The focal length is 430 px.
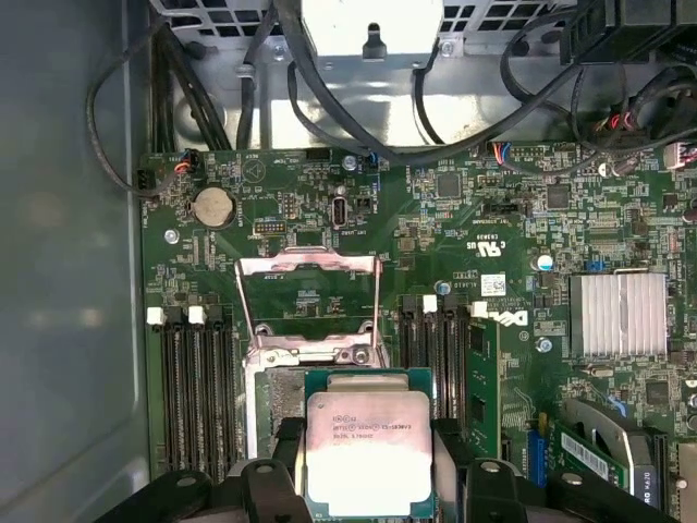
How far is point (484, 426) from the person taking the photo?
0.673 feet

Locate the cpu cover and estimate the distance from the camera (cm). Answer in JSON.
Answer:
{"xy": [307, 260], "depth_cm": 22.3}

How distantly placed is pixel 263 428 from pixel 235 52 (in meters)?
0.21

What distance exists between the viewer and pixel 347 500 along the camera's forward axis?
0.490 ft

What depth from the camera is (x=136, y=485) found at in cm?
21.9

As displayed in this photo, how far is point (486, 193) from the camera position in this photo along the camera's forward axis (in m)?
0.23

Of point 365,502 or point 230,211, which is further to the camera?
point 230,211

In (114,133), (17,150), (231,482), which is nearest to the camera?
(231,482)

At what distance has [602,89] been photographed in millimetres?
236

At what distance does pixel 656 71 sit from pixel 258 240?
221 mm

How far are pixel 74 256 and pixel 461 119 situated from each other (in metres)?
0.20

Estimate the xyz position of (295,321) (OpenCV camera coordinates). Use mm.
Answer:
(-26, 29, 228)

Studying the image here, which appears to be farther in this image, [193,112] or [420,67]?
[193,112]

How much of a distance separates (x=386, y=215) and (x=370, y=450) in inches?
4.74

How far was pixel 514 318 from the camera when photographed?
228mm

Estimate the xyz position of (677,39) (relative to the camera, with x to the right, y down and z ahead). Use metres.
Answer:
(0.126, -0.086, 0.162)

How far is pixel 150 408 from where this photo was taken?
22.6 centimetres

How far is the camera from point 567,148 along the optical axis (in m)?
0.23
